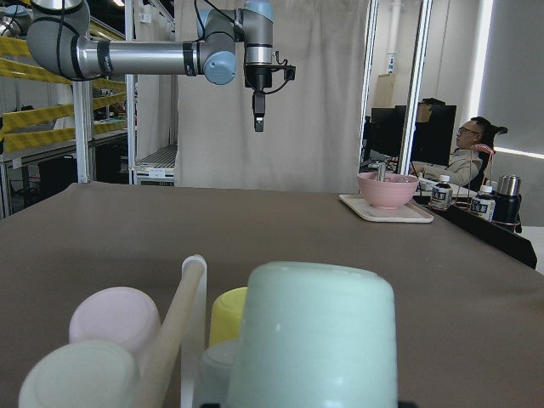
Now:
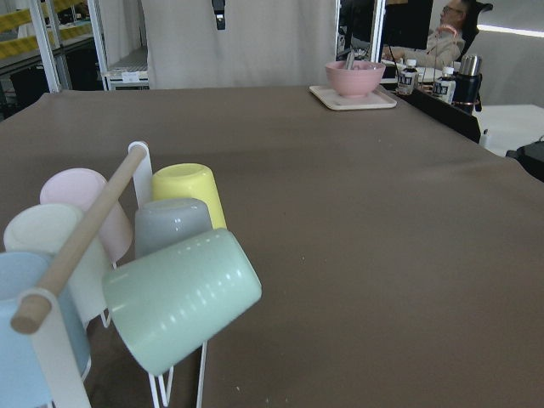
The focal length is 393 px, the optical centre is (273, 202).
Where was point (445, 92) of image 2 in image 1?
[485, 210]
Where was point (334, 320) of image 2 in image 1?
out of view
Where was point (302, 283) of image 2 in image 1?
out of view
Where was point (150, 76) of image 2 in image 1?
[176, 173]
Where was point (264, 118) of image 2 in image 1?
[297, 225]
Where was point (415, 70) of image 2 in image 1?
[448, 185]
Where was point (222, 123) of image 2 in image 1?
[253, 227]
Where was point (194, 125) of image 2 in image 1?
[224, 227]
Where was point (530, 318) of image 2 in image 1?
out of view
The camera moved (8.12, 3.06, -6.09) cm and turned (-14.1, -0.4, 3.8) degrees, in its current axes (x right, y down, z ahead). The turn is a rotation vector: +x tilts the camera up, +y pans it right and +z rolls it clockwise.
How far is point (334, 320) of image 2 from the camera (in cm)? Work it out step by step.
Same point in image 1: out of view, so can't triangulate
Depth ≈ 40.0 cm
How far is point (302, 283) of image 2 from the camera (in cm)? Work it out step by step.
Same point in image 1: out of view, so can't triangulate
Depth ≈ 45.0 cm
